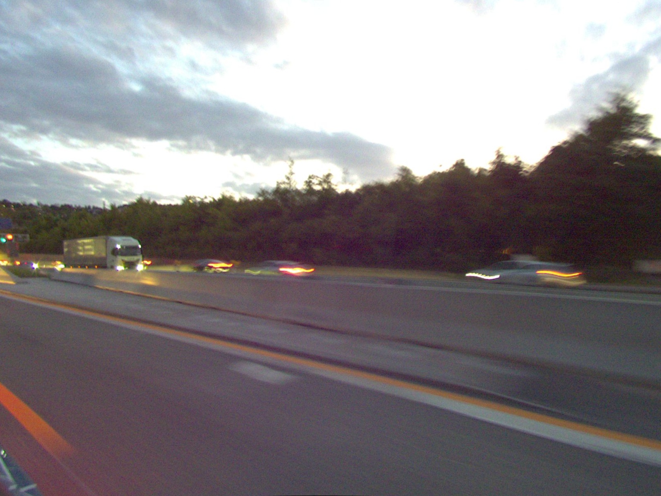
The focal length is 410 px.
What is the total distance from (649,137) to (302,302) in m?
35.9

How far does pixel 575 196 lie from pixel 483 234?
24.3 feet

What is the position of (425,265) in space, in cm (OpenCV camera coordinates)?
(840, 156, 3686)

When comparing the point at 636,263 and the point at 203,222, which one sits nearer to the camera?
the point at 636,263

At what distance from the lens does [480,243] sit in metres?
35.3

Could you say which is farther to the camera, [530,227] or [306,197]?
[306,197]

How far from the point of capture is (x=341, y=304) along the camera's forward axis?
7.41 meters

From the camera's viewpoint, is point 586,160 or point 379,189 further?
point 379,189

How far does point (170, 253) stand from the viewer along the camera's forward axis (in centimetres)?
6667

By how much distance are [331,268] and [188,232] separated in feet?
129

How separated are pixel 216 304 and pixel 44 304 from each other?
6867 millimetres

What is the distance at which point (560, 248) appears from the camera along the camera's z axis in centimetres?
3152

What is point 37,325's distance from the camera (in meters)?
8.83

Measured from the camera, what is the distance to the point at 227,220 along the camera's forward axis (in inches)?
2576

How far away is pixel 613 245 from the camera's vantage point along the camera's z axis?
29264 mm

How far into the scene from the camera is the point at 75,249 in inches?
1877

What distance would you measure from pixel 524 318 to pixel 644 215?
28.5 metres

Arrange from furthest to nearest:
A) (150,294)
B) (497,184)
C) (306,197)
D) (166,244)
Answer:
(166,244), (306,197), (497,184), (150,294)

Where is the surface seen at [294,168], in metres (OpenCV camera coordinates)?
(-5.73, -12.28, 65.59)

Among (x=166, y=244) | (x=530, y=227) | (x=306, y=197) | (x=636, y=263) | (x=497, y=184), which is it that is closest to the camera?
(x=636, y=263)

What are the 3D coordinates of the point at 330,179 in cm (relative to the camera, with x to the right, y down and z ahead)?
(1, -922, 5730)

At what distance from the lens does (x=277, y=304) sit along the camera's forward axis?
865 centimetres

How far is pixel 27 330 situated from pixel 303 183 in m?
49.1
